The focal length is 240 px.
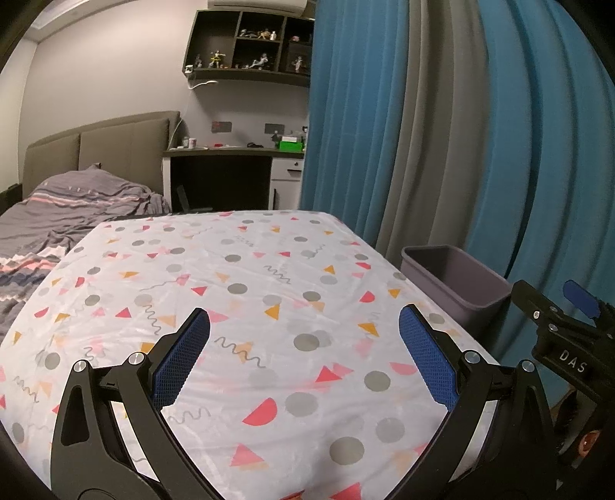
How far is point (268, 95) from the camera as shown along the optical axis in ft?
5.624

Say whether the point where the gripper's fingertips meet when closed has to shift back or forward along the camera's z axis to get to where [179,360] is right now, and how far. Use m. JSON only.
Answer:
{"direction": "back", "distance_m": 0.056}

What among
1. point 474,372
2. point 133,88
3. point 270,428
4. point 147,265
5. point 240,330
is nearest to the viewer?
point 474,372

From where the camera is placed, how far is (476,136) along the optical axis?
427 mm

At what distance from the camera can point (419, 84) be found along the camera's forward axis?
0.478 meters

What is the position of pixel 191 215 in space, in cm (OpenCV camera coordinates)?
(-34.1, -9.1, 64.6)

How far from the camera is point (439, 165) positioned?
1.789 ft

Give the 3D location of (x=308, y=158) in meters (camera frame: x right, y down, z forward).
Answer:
(0.022, -0.548, 1.408)

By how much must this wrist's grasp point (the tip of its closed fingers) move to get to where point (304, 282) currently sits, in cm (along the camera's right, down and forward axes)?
(0.0, 2.9, 27.0)

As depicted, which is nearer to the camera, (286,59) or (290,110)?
(286,59)

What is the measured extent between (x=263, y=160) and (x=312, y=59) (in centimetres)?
83.3

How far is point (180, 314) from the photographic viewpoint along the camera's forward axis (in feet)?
0.927

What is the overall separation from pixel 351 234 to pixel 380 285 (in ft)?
0.808

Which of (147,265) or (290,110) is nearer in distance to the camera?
(147,265)

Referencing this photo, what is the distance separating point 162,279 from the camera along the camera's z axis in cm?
34.6

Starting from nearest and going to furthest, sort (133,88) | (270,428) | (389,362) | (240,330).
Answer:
(270,428), (389,362), (240,330), (133,88)

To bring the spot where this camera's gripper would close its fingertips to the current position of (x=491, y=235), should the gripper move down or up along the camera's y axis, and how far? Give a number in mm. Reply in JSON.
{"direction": "up", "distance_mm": 58}

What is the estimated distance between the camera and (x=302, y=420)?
0.177 metres

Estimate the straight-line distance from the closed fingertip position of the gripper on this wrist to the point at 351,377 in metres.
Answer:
0.161

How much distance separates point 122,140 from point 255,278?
1790 mm

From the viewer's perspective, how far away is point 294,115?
6.118 feet

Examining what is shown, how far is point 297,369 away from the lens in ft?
0.773

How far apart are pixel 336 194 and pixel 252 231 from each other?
1.990ft

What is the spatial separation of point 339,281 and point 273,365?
21.7cm

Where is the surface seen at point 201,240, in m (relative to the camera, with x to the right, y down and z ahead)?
(-0.234, -0.010, 0.496)

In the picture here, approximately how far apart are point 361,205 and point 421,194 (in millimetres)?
270
